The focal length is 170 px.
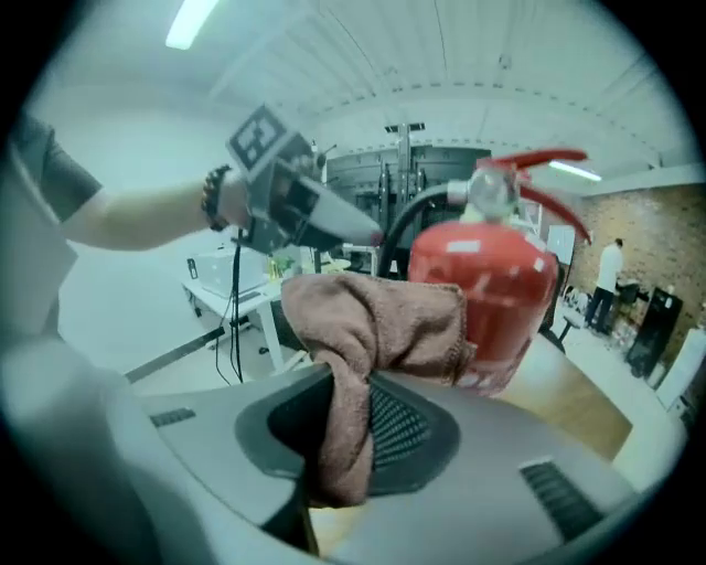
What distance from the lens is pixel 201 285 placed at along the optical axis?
1013mm

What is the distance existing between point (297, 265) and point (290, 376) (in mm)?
1955

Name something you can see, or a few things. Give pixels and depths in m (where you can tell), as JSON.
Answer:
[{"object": "cloth", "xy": [370, 332], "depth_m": 0.103}, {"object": "red cylinder", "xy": [496, 299]}]

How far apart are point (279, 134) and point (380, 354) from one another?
0.628ft

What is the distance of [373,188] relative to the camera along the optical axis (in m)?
1.010

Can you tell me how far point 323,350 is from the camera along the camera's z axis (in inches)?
4.01

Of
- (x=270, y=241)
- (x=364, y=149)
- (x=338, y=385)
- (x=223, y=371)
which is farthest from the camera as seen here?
(x=364, y=149)

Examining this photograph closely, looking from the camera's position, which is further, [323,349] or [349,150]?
[349,150]

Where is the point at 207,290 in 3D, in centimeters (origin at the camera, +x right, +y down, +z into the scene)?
(-102.1, 7.8, 96.7)

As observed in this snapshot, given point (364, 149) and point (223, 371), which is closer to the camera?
point (223, 371)

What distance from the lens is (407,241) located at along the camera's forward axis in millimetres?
1039

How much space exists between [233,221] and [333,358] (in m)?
0.194

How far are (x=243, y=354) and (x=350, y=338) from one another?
184.5cm

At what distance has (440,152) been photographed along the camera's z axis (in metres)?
0.838

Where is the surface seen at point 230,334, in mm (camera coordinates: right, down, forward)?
(-1428, 649, 1653)

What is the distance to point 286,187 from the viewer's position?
0.458ft

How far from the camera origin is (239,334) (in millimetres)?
1680

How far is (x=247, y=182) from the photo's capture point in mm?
128
